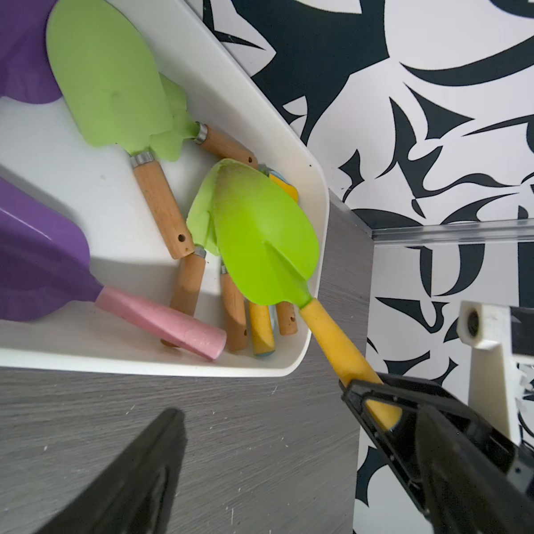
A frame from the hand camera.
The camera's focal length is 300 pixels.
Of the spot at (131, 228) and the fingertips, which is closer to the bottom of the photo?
The fingertips.

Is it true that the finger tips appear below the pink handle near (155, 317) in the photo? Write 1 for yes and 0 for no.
1.

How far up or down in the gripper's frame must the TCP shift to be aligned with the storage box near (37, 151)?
Up 2 inches.

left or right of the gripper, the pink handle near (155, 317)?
Left.

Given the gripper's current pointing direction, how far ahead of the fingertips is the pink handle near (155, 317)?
5 inches.

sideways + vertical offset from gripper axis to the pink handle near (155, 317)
Left 4 inches / down 2 inches.

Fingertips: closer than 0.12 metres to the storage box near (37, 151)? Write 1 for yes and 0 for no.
0

